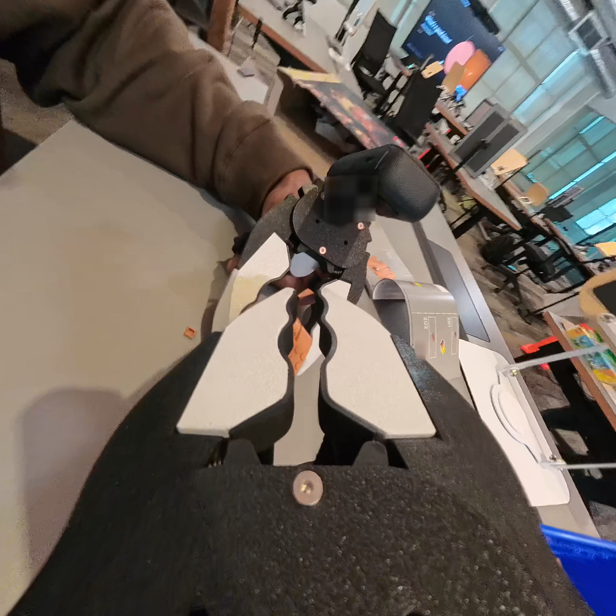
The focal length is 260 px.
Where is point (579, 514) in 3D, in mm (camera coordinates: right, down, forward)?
(386, 294, 368)

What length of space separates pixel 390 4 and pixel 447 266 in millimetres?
7097

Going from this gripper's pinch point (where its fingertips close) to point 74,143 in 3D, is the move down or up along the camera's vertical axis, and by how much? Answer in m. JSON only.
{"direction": "up", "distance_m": 0.151}

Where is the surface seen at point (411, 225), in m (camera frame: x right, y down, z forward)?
(0.240, -0.191, 0.600)

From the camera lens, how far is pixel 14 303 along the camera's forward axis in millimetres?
167

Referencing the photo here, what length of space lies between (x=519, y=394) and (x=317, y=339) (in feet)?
1.458

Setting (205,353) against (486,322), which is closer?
(205,353)

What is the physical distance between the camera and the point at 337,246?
0.701ft

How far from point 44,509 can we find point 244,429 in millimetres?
156

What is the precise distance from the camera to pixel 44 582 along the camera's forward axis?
0.135 ft

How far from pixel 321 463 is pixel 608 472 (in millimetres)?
1807

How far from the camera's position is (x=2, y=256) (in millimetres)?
177

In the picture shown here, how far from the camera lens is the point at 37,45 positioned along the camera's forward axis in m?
0.218

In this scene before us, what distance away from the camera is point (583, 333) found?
4.233ft

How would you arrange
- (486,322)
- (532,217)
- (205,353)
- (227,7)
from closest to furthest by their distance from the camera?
(205,353) < (486,322) < (227,7) < (532,217)

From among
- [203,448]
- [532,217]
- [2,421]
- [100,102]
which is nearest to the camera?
[203,448]

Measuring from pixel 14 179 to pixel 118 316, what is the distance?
0.142 metres

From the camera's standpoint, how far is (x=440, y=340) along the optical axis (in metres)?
0.358

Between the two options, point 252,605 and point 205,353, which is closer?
point 252,605

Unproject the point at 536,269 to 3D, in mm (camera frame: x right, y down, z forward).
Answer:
(2778, -462, 3141)

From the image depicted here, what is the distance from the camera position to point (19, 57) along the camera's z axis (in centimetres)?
22.8

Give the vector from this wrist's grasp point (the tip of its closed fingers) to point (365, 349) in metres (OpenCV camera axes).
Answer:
(0.020, 0.023, -0.055)

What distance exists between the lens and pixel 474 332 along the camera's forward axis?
1.607 ft

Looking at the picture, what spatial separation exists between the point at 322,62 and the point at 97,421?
1.978m

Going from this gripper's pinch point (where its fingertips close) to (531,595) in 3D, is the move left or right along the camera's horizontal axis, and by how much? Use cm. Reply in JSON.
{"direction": "right", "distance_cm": 3.4}

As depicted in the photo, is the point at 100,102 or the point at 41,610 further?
the point at 100,102

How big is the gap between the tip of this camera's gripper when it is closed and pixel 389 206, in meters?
0.069
